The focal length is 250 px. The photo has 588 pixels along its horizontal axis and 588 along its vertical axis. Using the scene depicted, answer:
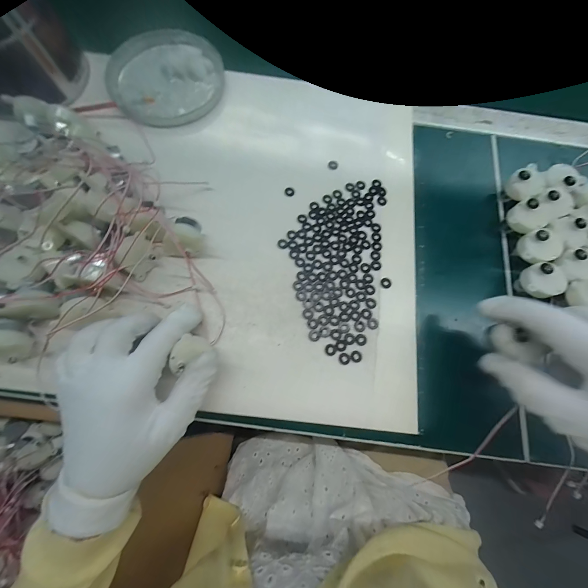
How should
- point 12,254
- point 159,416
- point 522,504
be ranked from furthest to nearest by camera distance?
1. point 522,504
2. point 12,254
3. point 159,416

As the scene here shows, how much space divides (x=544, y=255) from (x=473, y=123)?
184 millimetres

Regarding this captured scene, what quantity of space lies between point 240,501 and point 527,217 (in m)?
0.434

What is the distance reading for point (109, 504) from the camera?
0.177 m

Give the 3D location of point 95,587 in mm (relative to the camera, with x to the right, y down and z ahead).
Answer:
(-161, 237, 204)

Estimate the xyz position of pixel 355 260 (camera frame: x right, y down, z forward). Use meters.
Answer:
(0.062, -0.033, 0.253)

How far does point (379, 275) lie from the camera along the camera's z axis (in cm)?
25.0

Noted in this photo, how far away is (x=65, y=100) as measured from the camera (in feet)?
0.911

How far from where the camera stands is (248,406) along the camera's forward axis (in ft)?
0.704

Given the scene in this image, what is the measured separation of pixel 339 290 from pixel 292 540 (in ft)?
0.894

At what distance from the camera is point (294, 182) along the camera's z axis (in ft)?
0.900

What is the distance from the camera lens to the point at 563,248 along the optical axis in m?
0.237

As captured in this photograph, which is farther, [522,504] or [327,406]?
[522,504]

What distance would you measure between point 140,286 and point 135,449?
0.134 meters

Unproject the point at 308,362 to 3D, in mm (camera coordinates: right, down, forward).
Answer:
(13, 61, 226)

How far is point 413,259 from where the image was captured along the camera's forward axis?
0.842 feet

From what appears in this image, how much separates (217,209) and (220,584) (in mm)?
313

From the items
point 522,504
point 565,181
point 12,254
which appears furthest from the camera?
point 522,504

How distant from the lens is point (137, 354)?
186 mm

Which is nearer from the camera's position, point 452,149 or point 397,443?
point 397,443

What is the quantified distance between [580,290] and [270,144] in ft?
1.102

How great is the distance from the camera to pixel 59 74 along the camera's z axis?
10.56 inches
